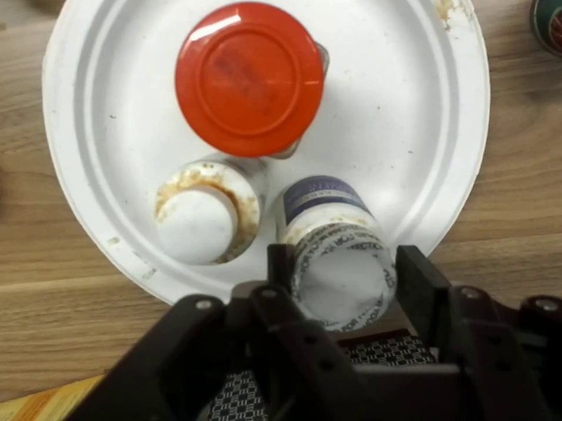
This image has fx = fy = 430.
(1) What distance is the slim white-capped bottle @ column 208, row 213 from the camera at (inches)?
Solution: 6 in
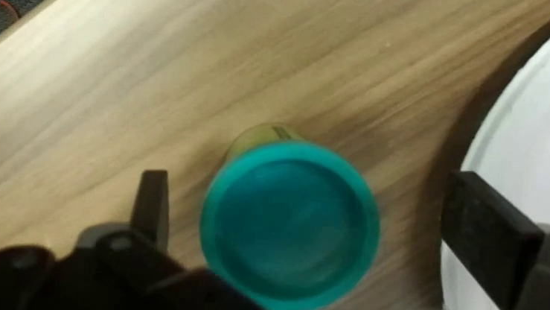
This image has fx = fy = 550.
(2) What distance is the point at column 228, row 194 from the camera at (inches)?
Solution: 6 in
